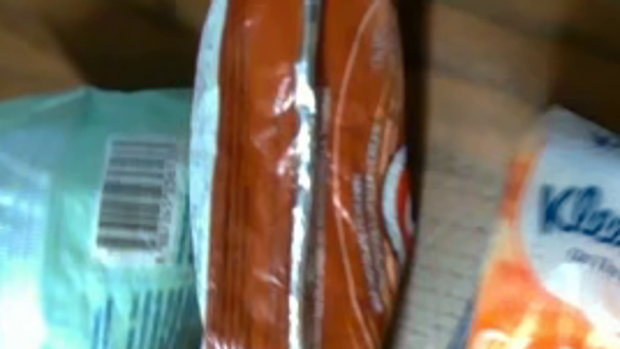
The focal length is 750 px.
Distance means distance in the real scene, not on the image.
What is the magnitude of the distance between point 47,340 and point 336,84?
79 millimetres

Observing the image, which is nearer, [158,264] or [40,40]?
[158,264]

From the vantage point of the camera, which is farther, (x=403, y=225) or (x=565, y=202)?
(x=403, y=225)

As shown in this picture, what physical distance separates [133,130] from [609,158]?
0.336 ft

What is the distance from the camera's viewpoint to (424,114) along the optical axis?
0.534ft

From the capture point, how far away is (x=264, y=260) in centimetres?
15.2

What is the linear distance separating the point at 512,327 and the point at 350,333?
4.4 cm

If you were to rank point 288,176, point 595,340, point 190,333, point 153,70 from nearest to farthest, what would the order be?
1. point 595,340
2. point 288,176
3. point 190,333
4. point 153,70

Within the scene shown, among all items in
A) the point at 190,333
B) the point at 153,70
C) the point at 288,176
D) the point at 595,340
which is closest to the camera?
the point at 595,340

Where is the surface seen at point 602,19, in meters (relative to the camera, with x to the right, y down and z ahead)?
(0.057, -0.031, 0.140)

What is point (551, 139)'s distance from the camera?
0.410 ft

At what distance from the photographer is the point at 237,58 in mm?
149

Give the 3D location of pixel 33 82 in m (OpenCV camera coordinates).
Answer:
(-0.071, -0.024, 0.219)

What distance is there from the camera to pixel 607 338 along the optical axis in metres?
0.116

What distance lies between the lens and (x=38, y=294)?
0.163m

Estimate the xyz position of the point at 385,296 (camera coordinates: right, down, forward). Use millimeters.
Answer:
(17, 27, 163)

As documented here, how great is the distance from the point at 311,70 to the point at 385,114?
0.061ft

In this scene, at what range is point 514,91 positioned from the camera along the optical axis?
0.497 ft

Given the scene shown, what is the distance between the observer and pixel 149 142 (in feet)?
0.557

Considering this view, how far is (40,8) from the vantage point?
8.39 inches

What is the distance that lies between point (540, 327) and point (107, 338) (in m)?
0.091

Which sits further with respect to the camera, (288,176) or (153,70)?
(153,70)
